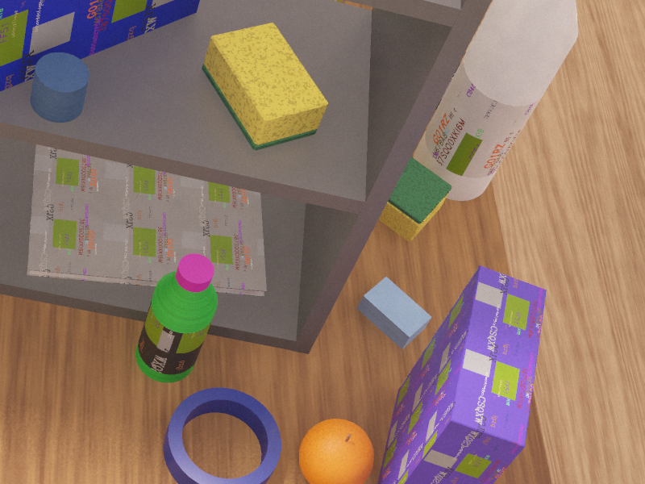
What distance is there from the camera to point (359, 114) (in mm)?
1091

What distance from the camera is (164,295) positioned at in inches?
42.47

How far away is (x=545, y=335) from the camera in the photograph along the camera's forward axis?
99.57 inches

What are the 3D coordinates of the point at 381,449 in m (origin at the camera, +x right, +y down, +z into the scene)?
(0.054, 0.190, 1.178)

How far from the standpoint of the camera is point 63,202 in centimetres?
120.9

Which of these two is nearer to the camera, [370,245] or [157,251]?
[157,251]

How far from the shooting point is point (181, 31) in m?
1.091

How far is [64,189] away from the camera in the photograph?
1218 millimetres

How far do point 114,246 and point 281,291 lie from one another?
16.4cm

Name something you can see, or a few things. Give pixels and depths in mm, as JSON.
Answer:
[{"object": "bottle", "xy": [177, 320], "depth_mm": 1078}, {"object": "block", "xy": [393, 312], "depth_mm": 1246}]

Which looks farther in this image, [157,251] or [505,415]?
[157,251]

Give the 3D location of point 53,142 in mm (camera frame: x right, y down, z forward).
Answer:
(-208, -77, 996)

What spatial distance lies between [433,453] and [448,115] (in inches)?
17.06

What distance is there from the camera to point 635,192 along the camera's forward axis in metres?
2.838

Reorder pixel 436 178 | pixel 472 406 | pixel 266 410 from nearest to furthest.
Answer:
pixel 472 406 → pixel 266 410 → pixel 436 178

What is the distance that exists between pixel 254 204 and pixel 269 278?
8.2 centimetres

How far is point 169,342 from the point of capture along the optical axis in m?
1.104

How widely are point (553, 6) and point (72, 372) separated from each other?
0.549 meters
